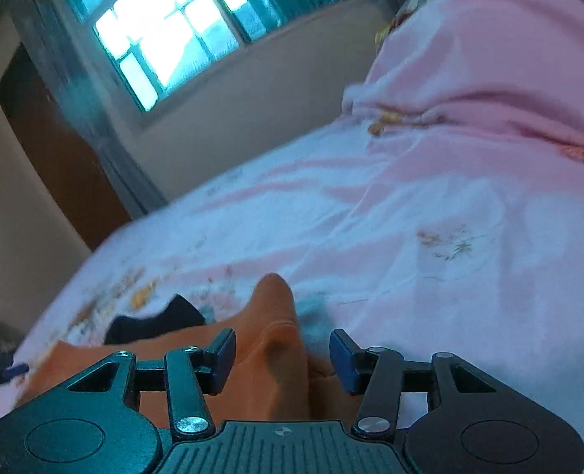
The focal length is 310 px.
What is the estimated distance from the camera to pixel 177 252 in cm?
53.1

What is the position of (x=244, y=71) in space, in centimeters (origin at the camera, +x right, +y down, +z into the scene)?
(-23.6, -84.7, 138.9)

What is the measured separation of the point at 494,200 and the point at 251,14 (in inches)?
65.20

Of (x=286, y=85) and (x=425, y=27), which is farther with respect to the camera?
(x=286, y=85)

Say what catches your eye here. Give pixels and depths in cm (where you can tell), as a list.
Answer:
- window (176,30)
- pink blanket (490,71): 23.6 cm

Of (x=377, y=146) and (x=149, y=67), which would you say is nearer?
(x=377, y=146)

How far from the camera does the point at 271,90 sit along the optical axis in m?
1.413

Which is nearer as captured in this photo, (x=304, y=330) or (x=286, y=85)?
(x=304, y=330)

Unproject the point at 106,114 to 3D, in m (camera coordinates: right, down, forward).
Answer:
(-1.178, -0.813, 1.597)

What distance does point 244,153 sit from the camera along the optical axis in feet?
5.243

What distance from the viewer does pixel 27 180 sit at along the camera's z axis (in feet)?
6.114

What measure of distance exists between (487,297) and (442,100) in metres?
0.255

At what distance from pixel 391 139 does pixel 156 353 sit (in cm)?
38.0

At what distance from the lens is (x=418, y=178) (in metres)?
0.321

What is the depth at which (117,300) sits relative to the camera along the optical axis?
0.491 meters

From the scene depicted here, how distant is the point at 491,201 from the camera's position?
22.8cm

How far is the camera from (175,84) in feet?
5.068

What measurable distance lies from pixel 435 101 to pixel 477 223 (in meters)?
0.188
